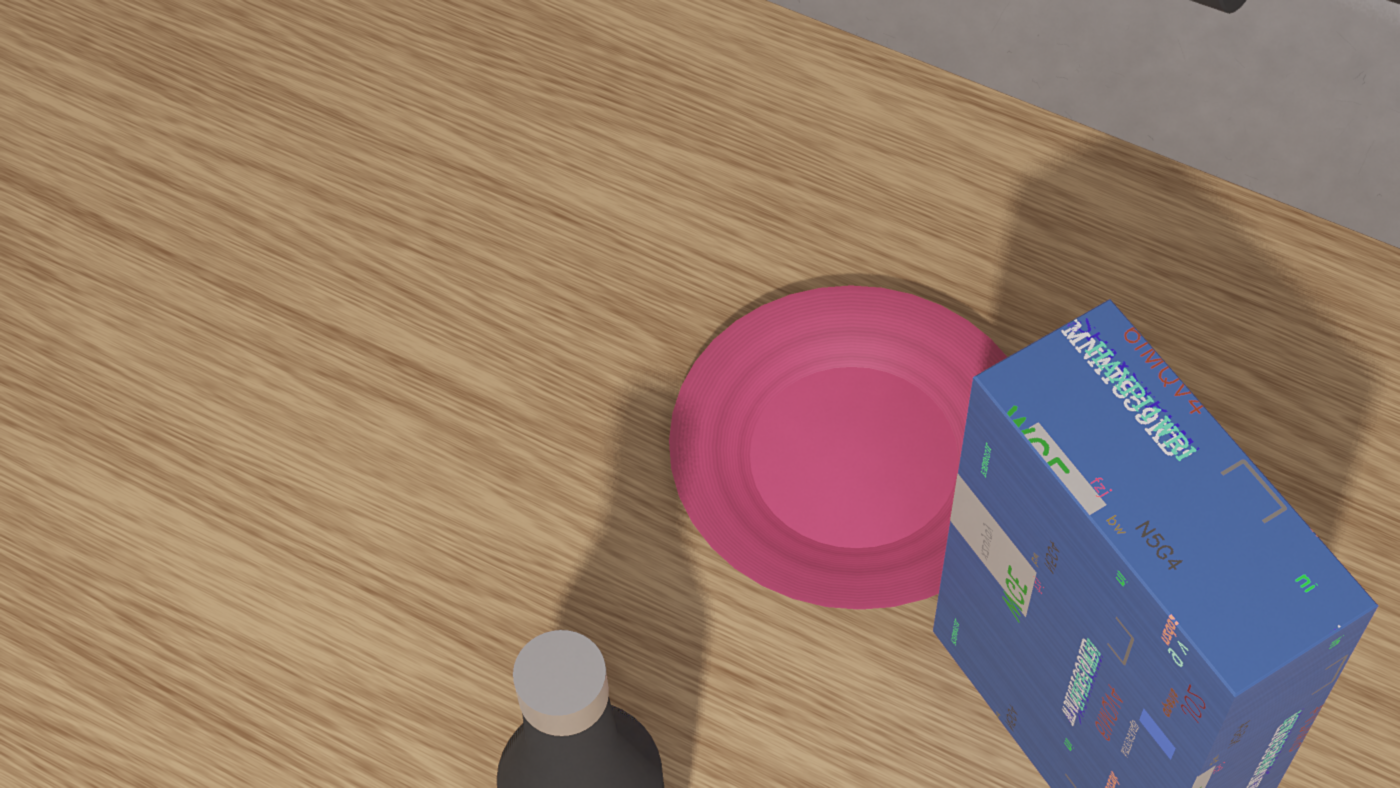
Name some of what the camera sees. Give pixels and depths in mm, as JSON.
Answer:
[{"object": "box", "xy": [1134, 575], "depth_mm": 745}]

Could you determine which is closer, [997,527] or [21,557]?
[997,527]

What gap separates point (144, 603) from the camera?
38.89 inches

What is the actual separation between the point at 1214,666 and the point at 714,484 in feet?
1.051

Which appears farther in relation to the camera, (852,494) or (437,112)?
(437,112)

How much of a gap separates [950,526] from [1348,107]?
115.5 centimetres

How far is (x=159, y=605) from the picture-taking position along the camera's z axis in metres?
0.987

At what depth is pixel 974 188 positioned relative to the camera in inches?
43.06

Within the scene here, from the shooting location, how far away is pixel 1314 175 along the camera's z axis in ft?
6.120

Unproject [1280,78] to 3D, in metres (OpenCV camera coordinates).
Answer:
(0.504, -0.274, 1.919)

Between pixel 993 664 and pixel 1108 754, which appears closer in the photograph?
pixel 1108 754

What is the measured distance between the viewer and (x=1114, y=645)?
0.791 metres

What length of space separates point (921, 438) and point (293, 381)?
29.7cm

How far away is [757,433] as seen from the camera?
1.020 metres

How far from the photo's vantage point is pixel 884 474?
100.8 cm

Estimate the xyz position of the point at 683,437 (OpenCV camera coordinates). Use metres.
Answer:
(-0.008, 0.020, 1.006)

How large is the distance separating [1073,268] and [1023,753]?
0.827 ft

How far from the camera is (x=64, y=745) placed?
954 millimetres
